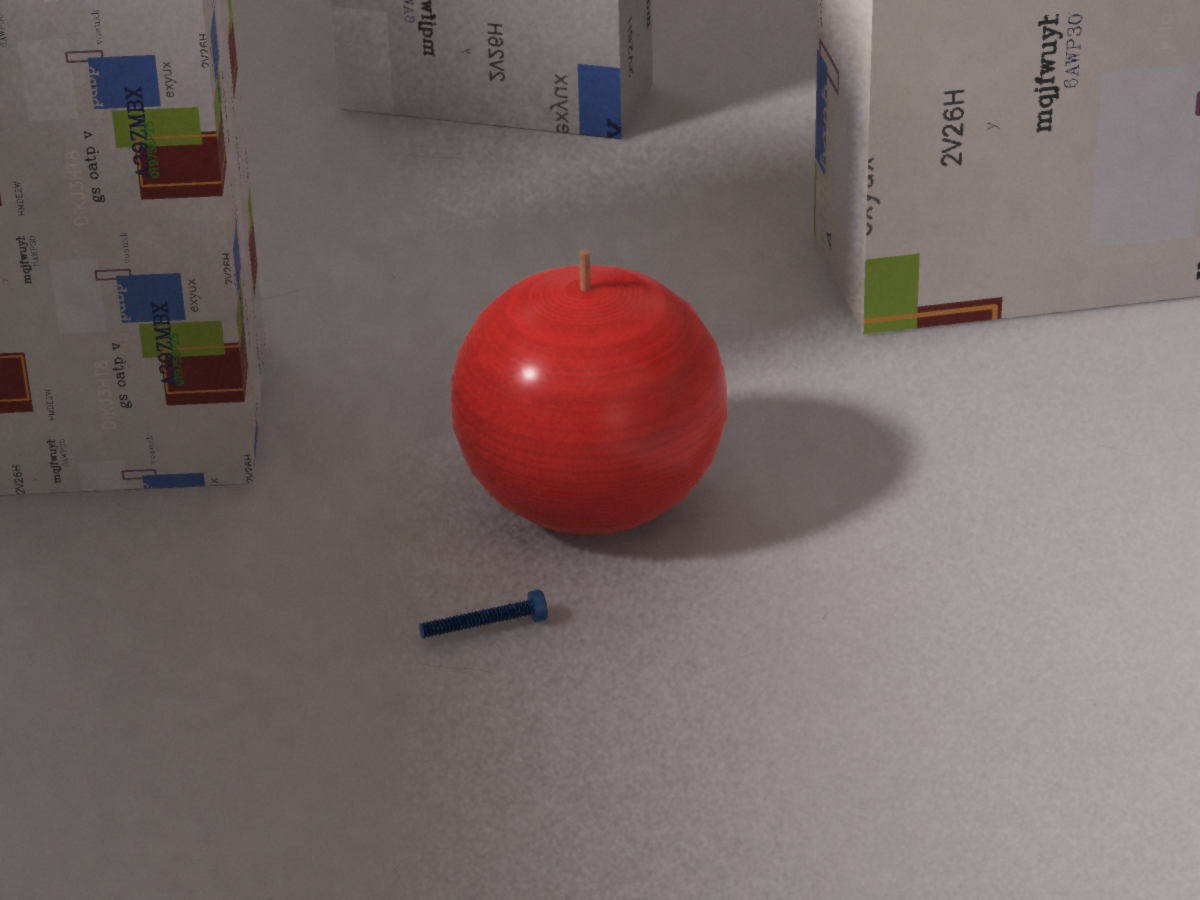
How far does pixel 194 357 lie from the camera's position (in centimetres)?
74.8

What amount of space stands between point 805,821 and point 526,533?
5.07 inches

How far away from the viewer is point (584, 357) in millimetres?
710

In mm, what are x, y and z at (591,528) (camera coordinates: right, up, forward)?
(-2, -19, 730)

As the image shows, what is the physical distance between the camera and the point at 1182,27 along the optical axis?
2.589 ft

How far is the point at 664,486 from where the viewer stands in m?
0.723

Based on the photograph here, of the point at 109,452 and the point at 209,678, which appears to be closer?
the point at 209,678

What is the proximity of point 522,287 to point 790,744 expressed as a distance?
135 millimetres

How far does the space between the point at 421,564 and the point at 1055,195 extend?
20.6 cm

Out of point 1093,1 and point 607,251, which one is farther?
point 607,251

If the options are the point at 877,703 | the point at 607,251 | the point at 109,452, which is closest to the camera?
the point at 877,703

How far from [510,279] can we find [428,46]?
0.350 feet

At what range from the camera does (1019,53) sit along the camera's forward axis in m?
0.785

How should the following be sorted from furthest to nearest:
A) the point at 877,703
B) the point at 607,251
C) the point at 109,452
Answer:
1. the point at 607,251
2. the point at 109,452
3. the point at 877,703

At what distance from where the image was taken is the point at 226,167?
0.736 m

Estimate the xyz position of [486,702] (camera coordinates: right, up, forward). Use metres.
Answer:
(-0.026, -0.058, 0.693)

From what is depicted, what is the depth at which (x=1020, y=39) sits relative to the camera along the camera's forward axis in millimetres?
782

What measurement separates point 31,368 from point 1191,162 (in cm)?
31.5

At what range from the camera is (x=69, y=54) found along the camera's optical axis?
0.701m

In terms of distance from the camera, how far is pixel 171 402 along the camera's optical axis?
0.755 meters

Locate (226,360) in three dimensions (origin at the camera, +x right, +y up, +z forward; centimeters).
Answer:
(-9.3, 2.2, 74.9)

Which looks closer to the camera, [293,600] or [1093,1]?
[293,600]

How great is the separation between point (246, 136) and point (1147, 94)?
290 mm
